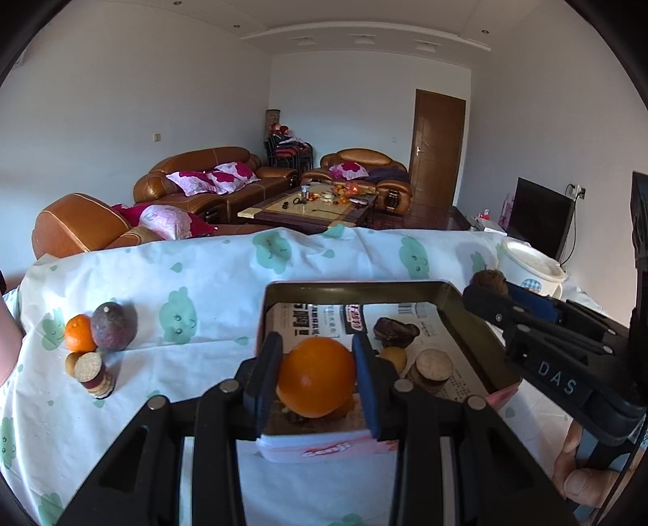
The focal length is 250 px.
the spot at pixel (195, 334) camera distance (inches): 8.9
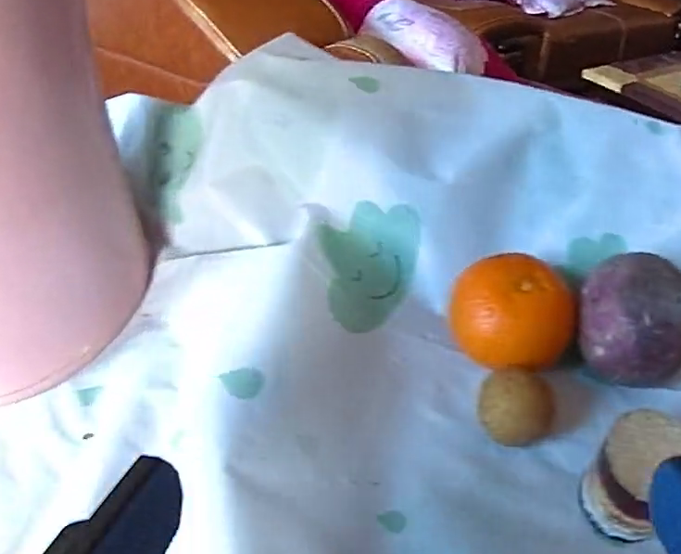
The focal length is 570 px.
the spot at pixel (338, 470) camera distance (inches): 6.6
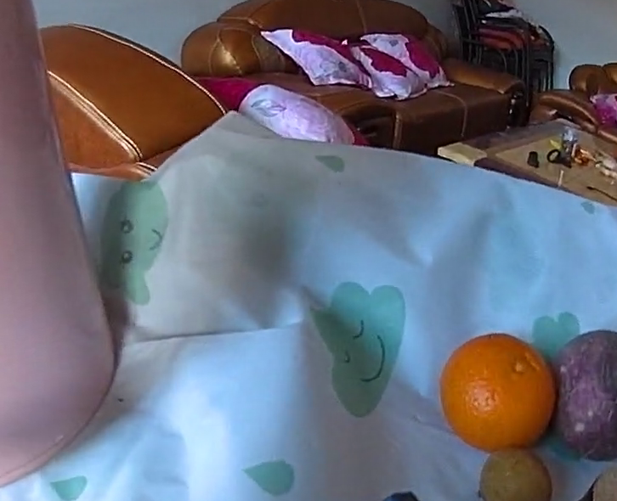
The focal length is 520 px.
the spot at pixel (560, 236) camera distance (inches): 9.3
